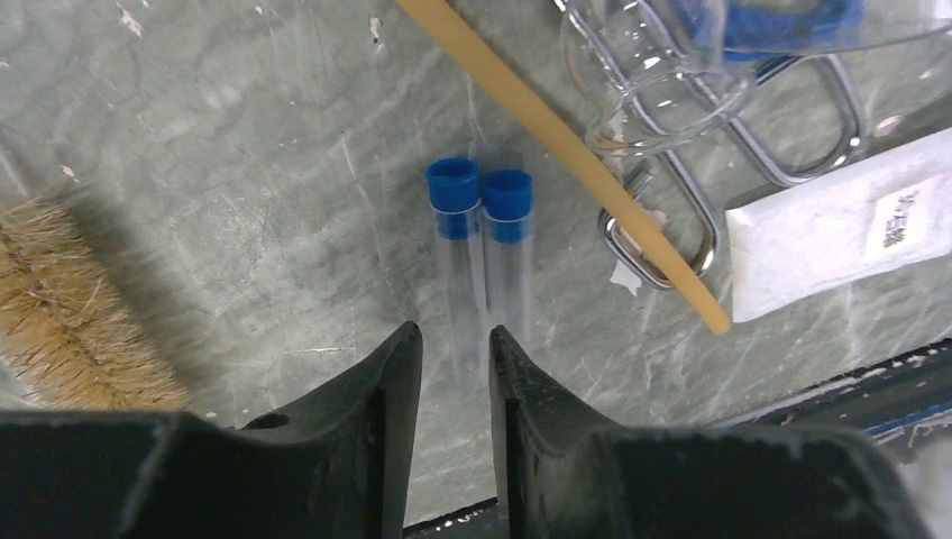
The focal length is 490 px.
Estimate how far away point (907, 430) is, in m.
0.269
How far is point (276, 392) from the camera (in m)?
0.162
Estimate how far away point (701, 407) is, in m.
0.221
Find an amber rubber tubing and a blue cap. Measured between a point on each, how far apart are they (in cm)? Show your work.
Amber rubber tubing: at (569, 151), depth ≈ 12.1 cm
Blue cap: at (506, 184), depth ≈ 12.2 cm
Gap in the image plane ≈ 1.8 cm
Depth gap = 12.2 - 12.1 = 0.1 cm
Total distance = √(gap in the image plane² + depth gap²) = √(1.8² + 0.1²) = 1.8 cm
